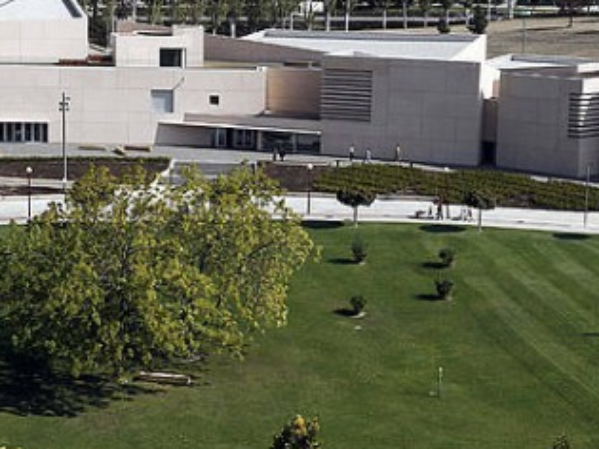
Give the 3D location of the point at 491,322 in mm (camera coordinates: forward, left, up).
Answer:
(47383, -7030, -3582)

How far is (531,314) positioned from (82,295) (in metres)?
18.5

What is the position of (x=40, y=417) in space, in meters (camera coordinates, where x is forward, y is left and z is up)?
(37.54, 7.46, -5.56)

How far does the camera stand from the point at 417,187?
70.0 metres

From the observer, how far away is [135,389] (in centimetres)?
4019

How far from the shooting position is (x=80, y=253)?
37.8 m

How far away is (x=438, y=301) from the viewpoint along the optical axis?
50104 millimetres

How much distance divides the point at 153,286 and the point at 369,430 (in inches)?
295

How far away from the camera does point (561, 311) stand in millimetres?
48473

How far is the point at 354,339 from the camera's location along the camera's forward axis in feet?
149

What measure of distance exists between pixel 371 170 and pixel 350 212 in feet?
31.8

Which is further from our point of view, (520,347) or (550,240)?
(550,240)

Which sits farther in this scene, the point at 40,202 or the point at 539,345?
the point at 40,202

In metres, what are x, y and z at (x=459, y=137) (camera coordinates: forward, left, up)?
(79.49, -9.84, 5.33)

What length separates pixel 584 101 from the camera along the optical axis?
245ft

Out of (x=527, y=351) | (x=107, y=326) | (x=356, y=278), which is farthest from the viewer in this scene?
(x=356, y=278)

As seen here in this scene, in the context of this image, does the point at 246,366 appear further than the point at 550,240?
No

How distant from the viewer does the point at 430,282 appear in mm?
52714

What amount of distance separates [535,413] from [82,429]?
43.5 feet

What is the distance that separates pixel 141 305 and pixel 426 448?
29.5 ft

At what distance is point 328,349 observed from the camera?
44.4m

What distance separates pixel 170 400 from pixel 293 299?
11.5 metres

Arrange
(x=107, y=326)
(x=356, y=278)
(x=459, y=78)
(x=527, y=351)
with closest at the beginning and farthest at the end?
(x=107, y=326)
(x=527, y=351)
(x=356, y=278)
(x=459, y=78)
